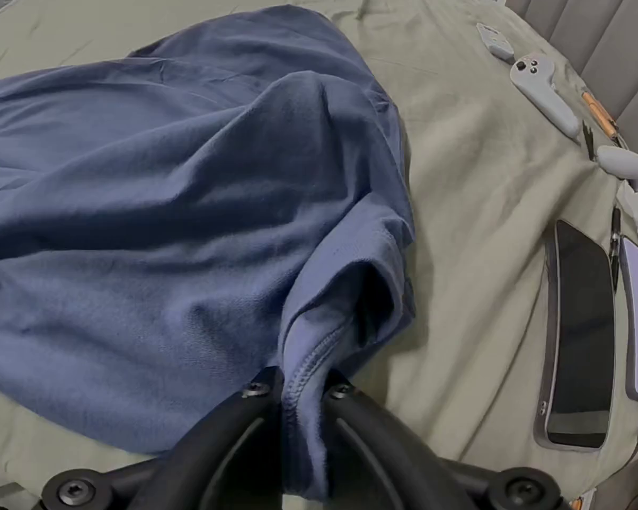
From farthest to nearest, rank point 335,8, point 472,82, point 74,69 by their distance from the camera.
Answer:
point 335,8 > point 472,82 > point 74,69

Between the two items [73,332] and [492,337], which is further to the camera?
[492,337]

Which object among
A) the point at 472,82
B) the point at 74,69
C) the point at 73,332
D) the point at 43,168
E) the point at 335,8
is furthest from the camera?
the point at 335,8

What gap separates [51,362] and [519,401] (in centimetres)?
24.2

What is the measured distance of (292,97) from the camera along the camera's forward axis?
14.8 cm

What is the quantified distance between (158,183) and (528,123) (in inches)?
13.78

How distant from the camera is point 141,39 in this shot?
0.740 ft

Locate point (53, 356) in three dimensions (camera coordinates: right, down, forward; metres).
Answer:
(-0.127, 0.051, 0.102)

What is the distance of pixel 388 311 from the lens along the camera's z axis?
0.415 ft

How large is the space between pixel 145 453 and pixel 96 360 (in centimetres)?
4.7

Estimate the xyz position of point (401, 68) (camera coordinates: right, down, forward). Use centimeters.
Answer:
(8.3, -18.1, 25.1)

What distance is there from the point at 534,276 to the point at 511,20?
777 mm

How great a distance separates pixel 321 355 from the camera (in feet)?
0.32

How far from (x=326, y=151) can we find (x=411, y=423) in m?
0.14

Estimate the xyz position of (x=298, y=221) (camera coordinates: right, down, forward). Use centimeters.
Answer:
(-1.1, -1.7, 15.1)

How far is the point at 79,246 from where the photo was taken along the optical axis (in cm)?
12.9

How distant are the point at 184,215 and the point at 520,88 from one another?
41.3 centimetres

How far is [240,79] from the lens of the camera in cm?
19.9

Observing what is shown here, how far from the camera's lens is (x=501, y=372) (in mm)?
136

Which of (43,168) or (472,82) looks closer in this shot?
(43,168)

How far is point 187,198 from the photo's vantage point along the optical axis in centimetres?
13.9

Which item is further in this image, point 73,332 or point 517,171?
point 517,171

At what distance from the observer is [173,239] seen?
0.14 m
